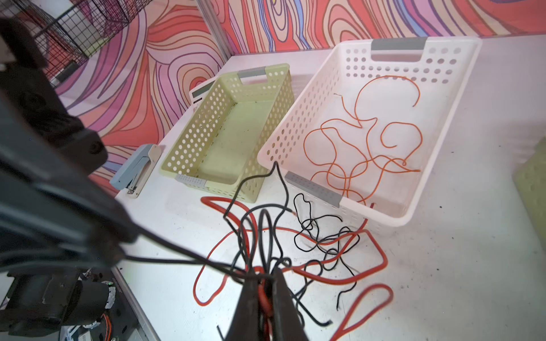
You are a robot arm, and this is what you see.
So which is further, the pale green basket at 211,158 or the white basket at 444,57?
The pale green basket.

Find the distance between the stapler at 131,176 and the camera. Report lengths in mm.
507 mm.

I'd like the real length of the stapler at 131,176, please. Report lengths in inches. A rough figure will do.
5 in.

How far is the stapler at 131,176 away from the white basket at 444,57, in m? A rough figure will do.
0.69 m.

